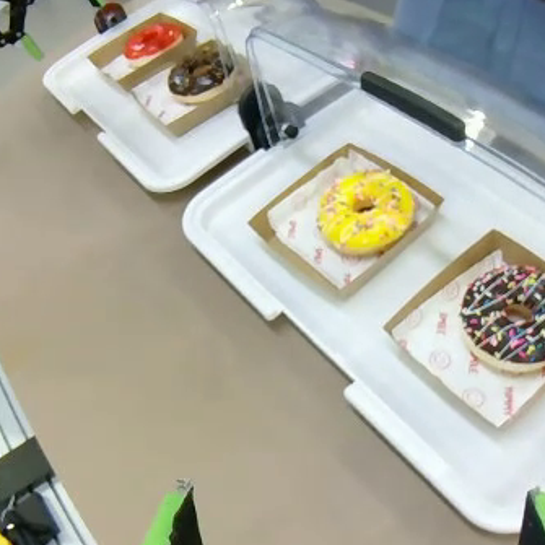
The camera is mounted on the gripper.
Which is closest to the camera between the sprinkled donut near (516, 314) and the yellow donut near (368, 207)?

That would be the sprinkled donut.

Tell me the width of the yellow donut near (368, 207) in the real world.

Something like 9.0 centimetres.

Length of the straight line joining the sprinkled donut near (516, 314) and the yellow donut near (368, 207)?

Around 18.2 centimetres, point to point.

